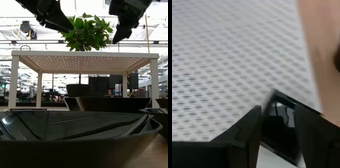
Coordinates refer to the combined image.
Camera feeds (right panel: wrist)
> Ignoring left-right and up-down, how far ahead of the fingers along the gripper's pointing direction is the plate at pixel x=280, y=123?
About 4.0 cm, forward only.
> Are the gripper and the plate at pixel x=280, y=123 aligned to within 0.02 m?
no
